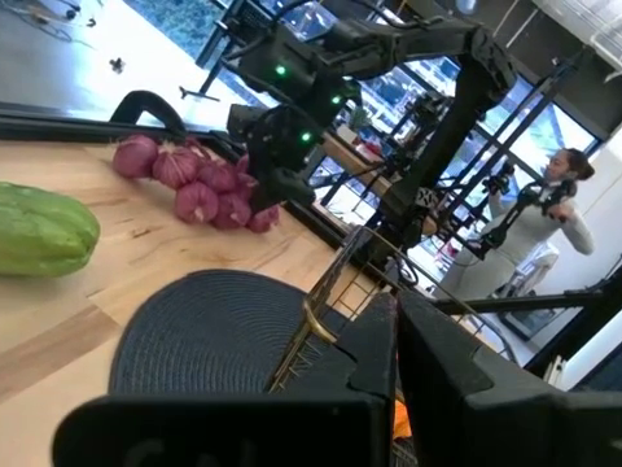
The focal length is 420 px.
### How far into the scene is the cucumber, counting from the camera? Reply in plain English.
It's roughly 0.259 metres from the lens.

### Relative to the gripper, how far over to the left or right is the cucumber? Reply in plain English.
0.219 metres left, roughly.

